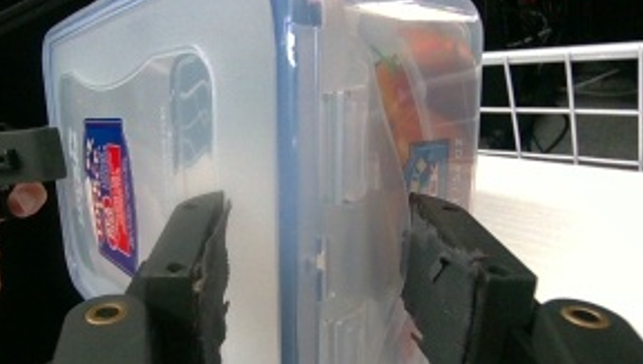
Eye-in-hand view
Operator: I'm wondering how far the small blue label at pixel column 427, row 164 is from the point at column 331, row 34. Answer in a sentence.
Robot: I'd say 0.05 m.
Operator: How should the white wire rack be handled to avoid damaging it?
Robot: Gently, without bending its wires.
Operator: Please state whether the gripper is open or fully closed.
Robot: The gripper is open, with its fingers spread apart.
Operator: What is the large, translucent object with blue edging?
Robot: It is a plastic storage container with a lid.
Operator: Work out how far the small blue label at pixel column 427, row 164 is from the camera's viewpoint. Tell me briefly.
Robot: Roughly 0.13 m.
